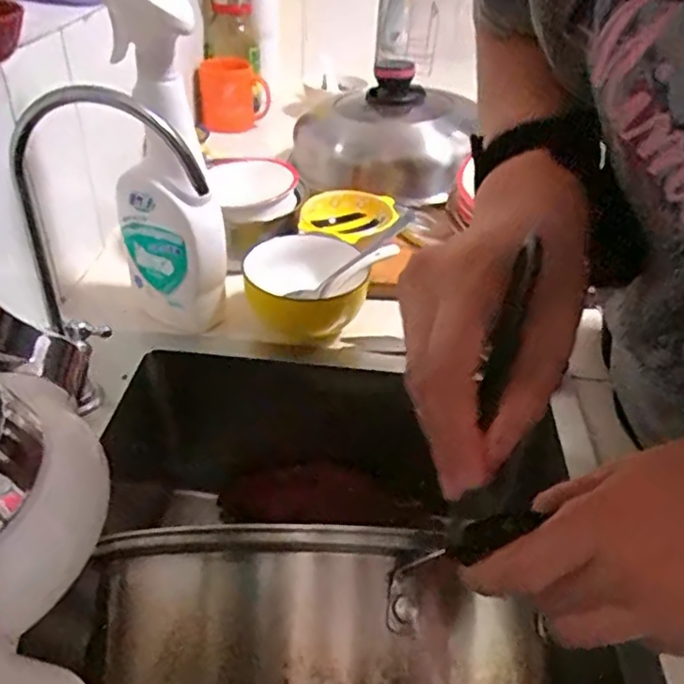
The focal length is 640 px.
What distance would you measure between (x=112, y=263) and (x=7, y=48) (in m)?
0.293

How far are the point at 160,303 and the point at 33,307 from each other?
0.116 m

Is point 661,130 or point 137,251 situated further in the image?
point 137,251

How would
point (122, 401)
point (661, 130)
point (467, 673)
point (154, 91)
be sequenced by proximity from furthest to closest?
1. point (122, 401)
2. point (154, 91)
3. point (467, 673)
4. point (661, 130)

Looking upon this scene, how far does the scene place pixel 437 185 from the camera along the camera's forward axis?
0.830m

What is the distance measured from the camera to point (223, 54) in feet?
3.471

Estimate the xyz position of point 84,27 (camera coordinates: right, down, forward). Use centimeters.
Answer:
(-25.9, -31.5, 63.8)

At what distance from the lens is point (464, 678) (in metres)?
0.288

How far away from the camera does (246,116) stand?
1.065 metres

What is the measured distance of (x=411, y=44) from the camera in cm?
144.1

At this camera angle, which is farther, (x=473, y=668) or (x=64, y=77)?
(x=64, y=77)

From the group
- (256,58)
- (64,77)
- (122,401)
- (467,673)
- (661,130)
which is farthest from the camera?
(256,58)

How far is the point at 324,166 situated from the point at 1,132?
41.4cm

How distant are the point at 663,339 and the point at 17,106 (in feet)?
1.710

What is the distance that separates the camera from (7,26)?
46.0 centimetres

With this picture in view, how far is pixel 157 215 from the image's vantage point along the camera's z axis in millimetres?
538

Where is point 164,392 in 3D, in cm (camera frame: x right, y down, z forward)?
(-15.3, 4.3, 55.0)

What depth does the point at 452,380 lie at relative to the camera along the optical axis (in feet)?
0.785

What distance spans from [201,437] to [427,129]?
516 millimetres

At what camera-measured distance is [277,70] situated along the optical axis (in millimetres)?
1219

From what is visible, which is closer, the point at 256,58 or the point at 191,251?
the point at 191,251

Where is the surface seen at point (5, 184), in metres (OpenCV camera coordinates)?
(-0.284, -0.133, 0.537)

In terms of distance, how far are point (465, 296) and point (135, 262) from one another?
424 millimetres
